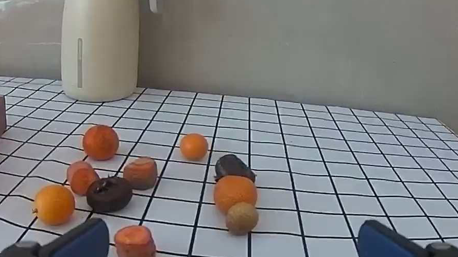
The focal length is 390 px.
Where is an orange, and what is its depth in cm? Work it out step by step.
Location: (232, 189)
Endpoints: (213, 198), (255, 186)
Apparent span = √((255 − 213)² + (198 − 186)²) = 44 px
True span ≈ 3.8 cm
Depth = focal length × true span ÷ apparent span = 390 × 3.8 ÷ 44 = 33.7 cm
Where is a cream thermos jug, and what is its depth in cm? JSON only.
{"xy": [100, 20], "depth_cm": 54.1}
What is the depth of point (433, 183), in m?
0.433
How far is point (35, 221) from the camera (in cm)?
29.3
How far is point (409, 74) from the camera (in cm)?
67.9
